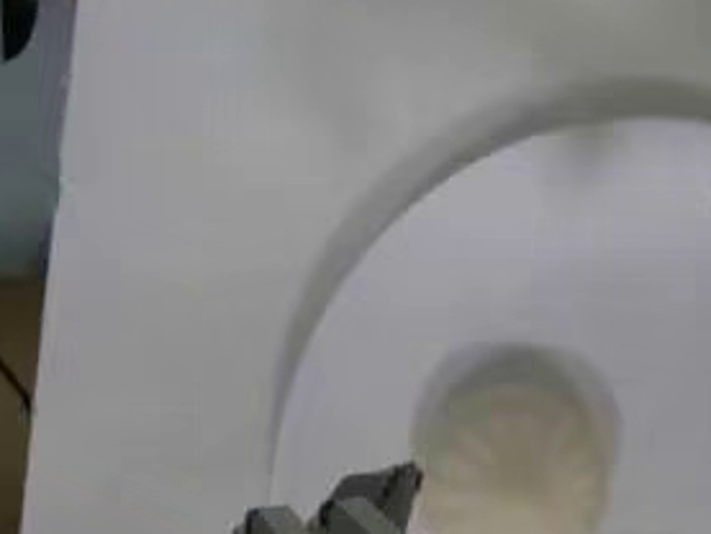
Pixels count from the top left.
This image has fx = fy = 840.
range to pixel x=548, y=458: 33 centimeters
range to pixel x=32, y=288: 101 centimeters
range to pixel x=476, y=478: 32 centimeters
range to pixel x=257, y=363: 38 centimeters
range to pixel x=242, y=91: 39 centimeters
